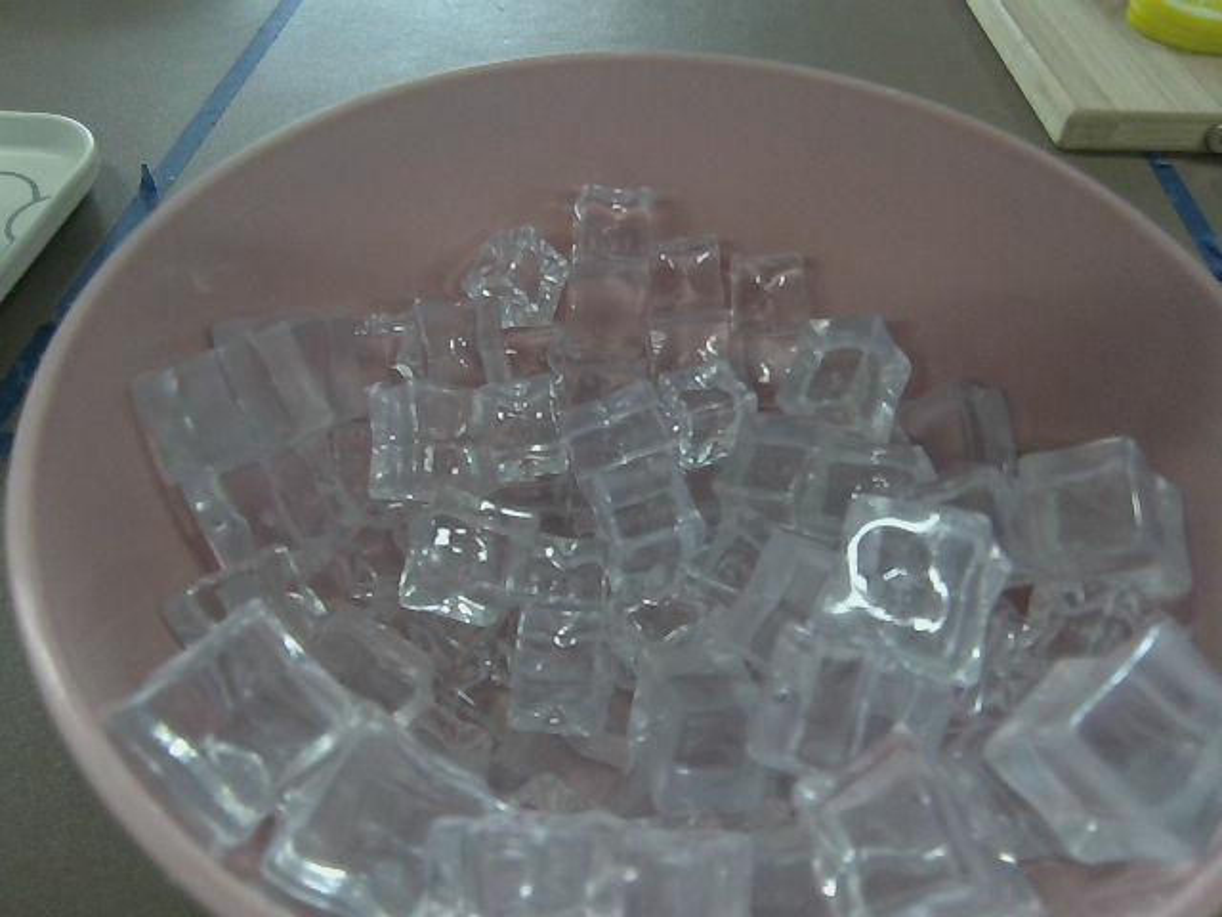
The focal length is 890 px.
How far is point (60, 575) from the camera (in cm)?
12.4
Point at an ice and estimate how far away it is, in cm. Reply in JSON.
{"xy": [239, 715], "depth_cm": 12.4}
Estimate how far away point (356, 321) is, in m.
0.197
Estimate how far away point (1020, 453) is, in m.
0.203
